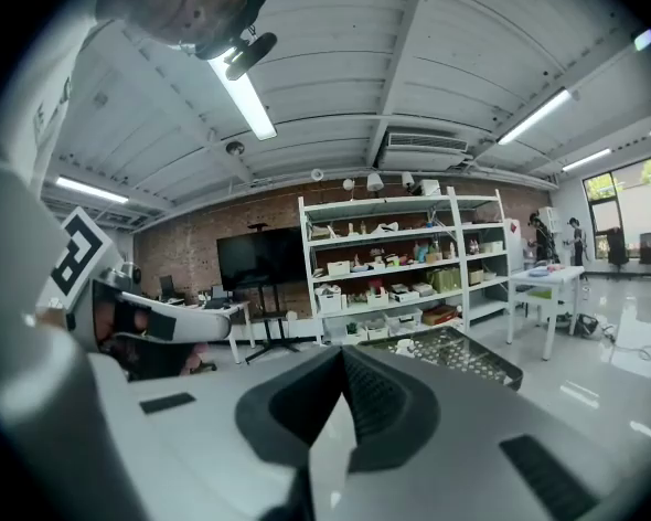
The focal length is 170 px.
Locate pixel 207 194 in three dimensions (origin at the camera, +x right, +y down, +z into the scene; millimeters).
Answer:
(-2143, -1183, 2624)

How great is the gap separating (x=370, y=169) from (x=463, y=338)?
2535mm

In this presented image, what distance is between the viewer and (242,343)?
8.391ft

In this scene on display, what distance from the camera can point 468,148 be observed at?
6.488 feet

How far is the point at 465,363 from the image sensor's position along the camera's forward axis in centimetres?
50.9

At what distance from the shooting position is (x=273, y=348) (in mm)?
2268

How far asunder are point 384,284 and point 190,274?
11.296 ft

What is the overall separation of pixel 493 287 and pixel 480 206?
1492 mm

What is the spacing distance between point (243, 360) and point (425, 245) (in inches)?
113.86

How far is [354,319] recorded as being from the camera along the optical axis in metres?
2.384

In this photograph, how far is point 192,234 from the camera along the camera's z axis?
107.63 inches

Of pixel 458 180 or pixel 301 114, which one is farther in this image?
pixel 458 180

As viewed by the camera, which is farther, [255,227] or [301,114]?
[255,227]

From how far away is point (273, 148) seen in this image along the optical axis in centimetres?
211.4

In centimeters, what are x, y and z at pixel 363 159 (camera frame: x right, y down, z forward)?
(62.8, -174.9, 257.6)

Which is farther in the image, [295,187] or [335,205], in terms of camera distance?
[295,187]

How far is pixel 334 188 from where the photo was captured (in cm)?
256.3

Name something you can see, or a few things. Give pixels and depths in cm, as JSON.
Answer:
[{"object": "table", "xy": [468, 359], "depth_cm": 52.6}]
